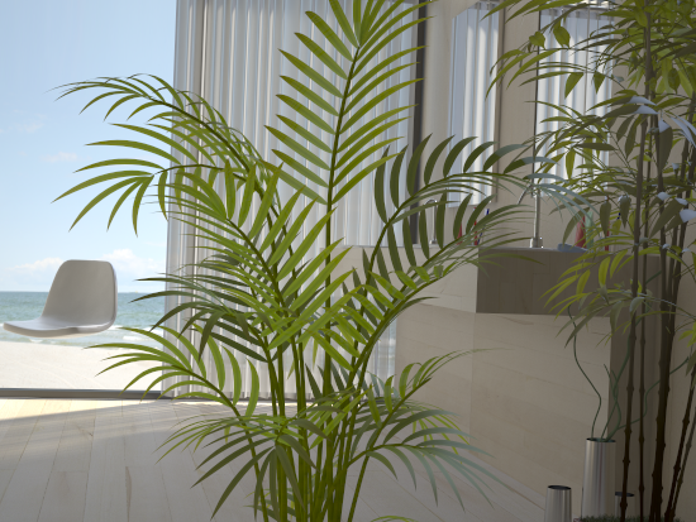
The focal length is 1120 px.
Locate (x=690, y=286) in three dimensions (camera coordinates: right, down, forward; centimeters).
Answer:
(91, 7, 298)

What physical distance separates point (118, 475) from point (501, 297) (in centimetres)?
141

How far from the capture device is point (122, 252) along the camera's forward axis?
1547 cm

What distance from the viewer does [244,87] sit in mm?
5386

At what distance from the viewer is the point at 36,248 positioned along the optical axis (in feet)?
50.0

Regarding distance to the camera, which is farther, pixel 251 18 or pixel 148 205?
pixel 148 205

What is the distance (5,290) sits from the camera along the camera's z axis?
15.1 metres

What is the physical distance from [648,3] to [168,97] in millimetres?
14112

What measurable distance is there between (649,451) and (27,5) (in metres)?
13.7

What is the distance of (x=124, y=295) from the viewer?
50.8 ft

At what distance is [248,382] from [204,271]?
0.59m

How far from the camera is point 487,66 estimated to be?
4.63 m

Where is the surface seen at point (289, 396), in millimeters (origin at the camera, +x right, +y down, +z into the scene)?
(-289, 663, 5475)

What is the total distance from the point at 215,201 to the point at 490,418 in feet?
8.78

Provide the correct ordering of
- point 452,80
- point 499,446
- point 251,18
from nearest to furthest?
1. point 499,446
2. point 452,80
3. point 251,18

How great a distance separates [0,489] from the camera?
131 inches

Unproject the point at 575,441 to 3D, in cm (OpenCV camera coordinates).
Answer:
(68, 54, 334)

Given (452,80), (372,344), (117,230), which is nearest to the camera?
(372,344)

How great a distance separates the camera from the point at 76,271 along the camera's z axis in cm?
510

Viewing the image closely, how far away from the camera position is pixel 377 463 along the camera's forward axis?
4.02 m

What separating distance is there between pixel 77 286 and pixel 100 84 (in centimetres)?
345

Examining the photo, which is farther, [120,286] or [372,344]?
[120,286]
